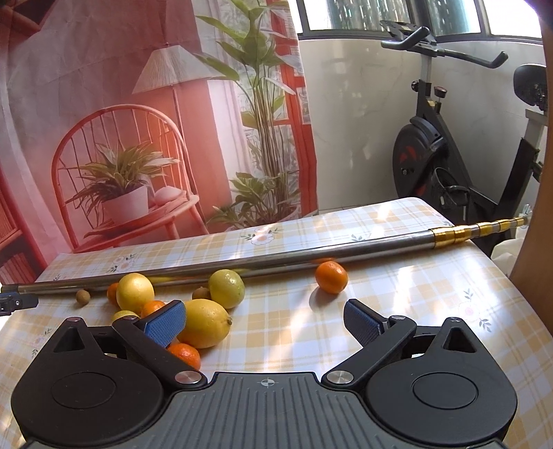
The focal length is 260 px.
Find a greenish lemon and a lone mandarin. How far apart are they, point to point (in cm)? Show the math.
Greenish lemon: at (226, 288), depth ~ 29.3 cm
Lone mandarin: at (331, 277), depth ~ 29.1 cm
Difference across the image ~ 12.2 cm
Depth difference = 29.3 - 29.1 = 0.2 cm
Distance = sqrt(difference across the image**2 + depth difference**2) = sqrt(12.2**2 + 0.2**2) = 12.2 cm
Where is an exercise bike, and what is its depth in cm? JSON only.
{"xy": [449, 165], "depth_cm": 77.1}
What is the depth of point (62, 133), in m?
0.474
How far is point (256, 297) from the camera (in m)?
0.323
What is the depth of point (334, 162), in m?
1.332
